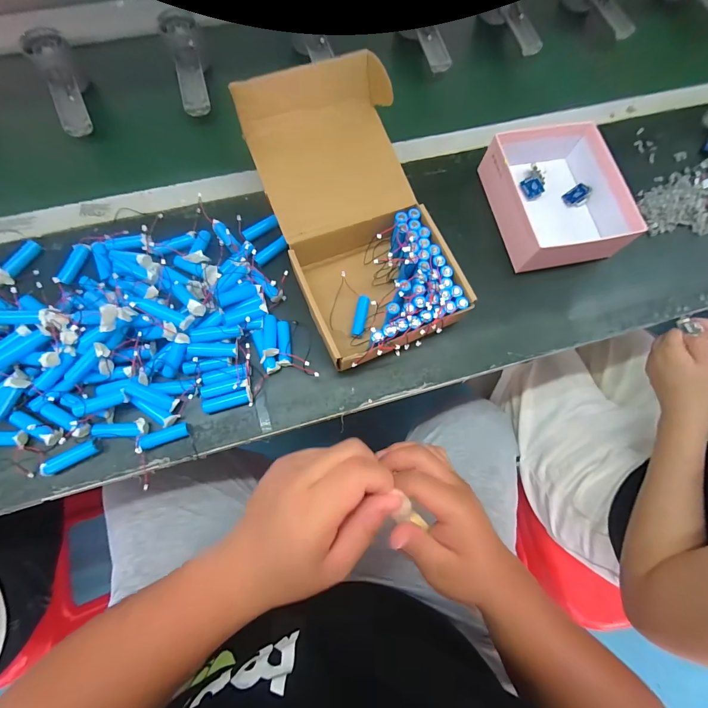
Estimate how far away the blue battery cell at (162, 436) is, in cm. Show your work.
Edge pixels: (136, 446), (187, 428)
True span: about 5.5 cm
Apparent span = sqrt((187 - 136)^2 + (446 - 428)^2) = 54 px
Focal length: about 360 px
Depth = focal length * true span / apparent span = 360 * 5.5 / 54 = 36.7 cm
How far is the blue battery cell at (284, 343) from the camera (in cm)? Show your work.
Edge pixels: (283, 320), (285, 366)
True span: about 5.3 cm
Apparent span = sqrt((285 - 283)^2 + (366 - 320)^2) = 46 px
Depth = focal length * true span / apparent span = 360 * 5.3 / 46 = 41.5 cm
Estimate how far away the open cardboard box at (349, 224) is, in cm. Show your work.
Edge pixels: (299, 67), (408, 346)
True span: about 33.9 cm
Apparent span = sqrt((408 - 299)^2 + (346 - 67)^2) = 300 px
Depth = focal length * true span / apparent span = 360 * 33.9 / 300 = 40.7 cm
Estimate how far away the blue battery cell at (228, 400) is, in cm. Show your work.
Edge pixels: (201, 409), (250, 395)
True span: about 5.3 cm
Apparent span = sqrt((250 - 201)^2 + (409 - 395)^2) = 51 px
Depth = focal length * true span / apparent span = 360 * 5.3 / 51 = 37.4 cm
